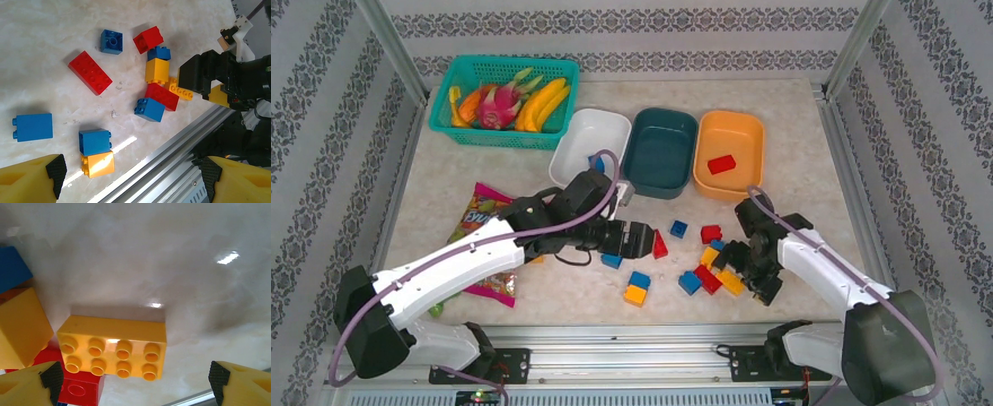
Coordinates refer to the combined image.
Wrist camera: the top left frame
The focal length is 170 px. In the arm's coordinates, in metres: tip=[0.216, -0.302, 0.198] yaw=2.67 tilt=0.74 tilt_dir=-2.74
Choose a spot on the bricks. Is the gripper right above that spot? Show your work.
Bricks: at (90, 73)
Going straight down, the gripper lands at: (72, 134)
Offset right in the image: about 0.018 m
Offset up in the image: about 0.092 m
Image right, in the arm's axes = (cos(yaw), sin(yaw)) = (cos(2.67), sin(2.67)) = (-0.891, 0.454)
Image up, in the arm's axes = (-sin(yaw), cos(yaw)) = (-0.454, -0.891)
Move = offset right * image right + offset up * image up = 0.018 * (-0.891, 0.454) + 0.092 * (-0.454, -0.891) = (-0.058, -0.074) m
New position = tip + move = (0.216, -0.302) + (-0.058, -0.074) = (0.158, -0.376) m
Distance to move = sqrt((-0.058)^2 + (-0.074)^2) = 0.094 m
Lined up (within 0.02 m)? 0.094 >= 0.02, so no
